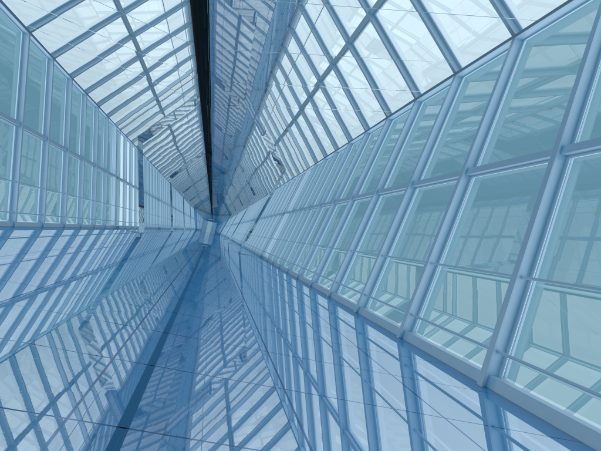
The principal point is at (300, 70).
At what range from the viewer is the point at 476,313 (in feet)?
104

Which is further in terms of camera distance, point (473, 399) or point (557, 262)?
point (557, 262)

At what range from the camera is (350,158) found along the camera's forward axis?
30.0 m

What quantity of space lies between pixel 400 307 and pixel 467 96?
18.4 metres

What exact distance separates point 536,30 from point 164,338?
6.38 meters

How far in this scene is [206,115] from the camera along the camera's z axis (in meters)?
13.8

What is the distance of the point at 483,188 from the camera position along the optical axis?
35.4m

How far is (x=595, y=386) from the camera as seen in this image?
120 ft

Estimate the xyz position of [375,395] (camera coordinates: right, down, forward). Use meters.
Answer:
(0.49, 2.11, 3.22)

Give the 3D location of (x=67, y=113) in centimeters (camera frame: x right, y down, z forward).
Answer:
(-743, 135, 1586)

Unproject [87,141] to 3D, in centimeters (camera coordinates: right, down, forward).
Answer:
(-1378, 457, 3219)

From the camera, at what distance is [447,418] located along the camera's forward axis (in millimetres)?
3030

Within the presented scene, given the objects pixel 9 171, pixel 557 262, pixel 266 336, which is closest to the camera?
pixel 266 336

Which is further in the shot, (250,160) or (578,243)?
(578,243)

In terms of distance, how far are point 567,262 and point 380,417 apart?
4268 centimetres

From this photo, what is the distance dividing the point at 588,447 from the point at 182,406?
2.54 metres

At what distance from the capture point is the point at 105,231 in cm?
1736

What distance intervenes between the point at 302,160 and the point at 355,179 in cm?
702

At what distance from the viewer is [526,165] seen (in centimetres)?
567

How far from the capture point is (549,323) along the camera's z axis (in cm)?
3589

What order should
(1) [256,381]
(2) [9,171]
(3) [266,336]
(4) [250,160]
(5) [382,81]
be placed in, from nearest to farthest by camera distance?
(1) [256,381] < (3) [266,336] < (5) [382,81] < (4) [250,160] < (2) [9,171]

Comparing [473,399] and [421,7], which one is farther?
[421,7]

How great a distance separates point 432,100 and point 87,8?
31006 millimetres
